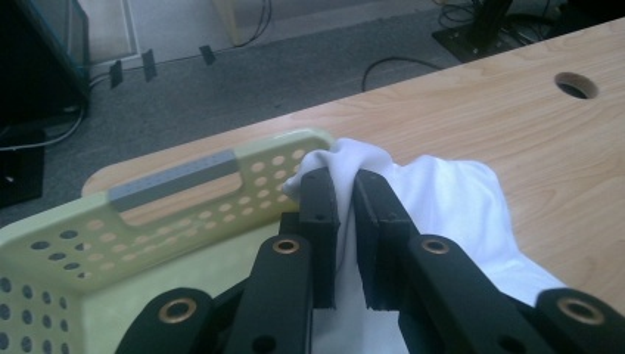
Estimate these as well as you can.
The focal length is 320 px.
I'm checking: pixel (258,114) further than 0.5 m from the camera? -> yes
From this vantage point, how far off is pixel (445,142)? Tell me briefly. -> 0.33 m from the camera.
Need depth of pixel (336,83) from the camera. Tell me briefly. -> Estimated at 1.38 m.
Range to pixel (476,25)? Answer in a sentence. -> The camera is 1.50 m from pixel (476,25).
